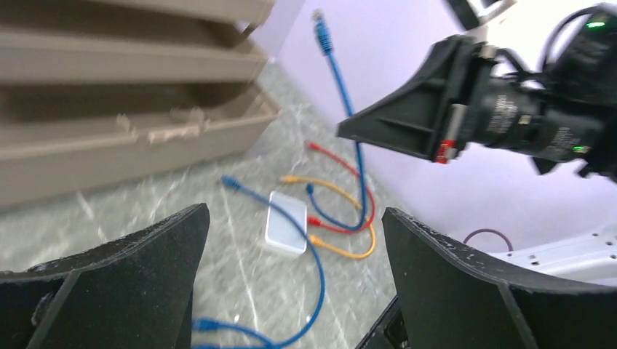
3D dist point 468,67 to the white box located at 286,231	13.5 in
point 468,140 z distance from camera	9.8 in
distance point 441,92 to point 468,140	1.8 in
